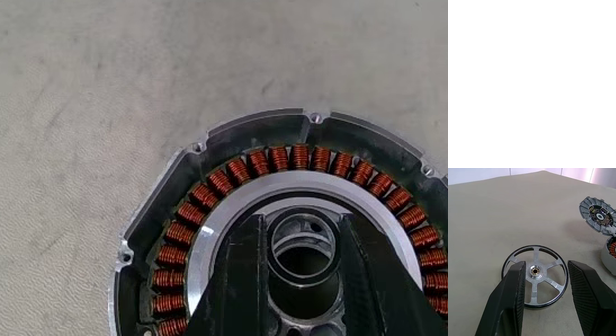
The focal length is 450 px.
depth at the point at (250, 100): 6.3 in
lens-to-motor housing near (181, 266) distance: 4.5 in
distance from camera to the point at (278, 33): 6.9 in
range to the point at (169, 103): 6.3 in
